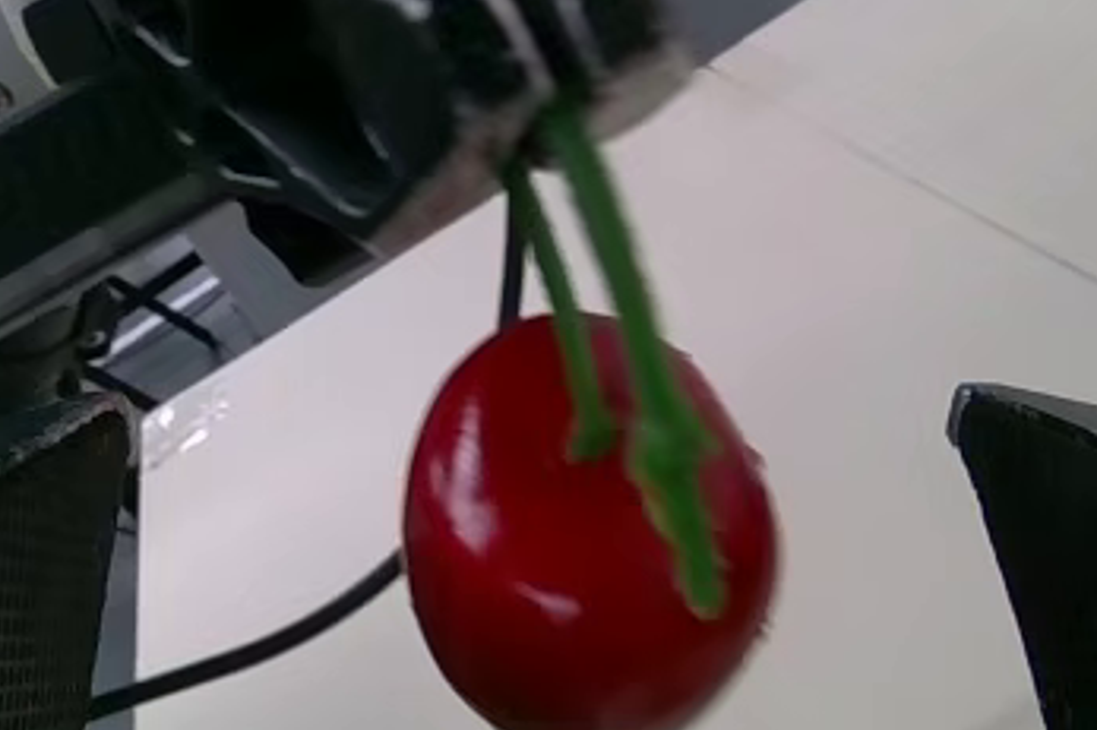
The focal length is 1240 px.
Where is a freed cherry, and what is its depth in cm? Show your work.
Position in the image: (561, 627)
Edge pixels: (467, 361), (697, 716)
Apparent size = sqrt((697 - 467)**2 + (716 - 361)**2) = 423 px
Real size ~ 3.0 cm
Distance from the camera = focal length * real size / apparent size = 1240 * 3.0 / 423 = 8.8 cm
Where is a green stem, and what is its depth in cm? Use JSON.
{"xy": [583, 377], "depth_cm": 7.9}
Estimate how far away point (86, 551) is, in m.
0.09
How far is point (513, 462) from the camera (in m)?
0.08
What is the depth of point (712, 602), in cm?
8.2
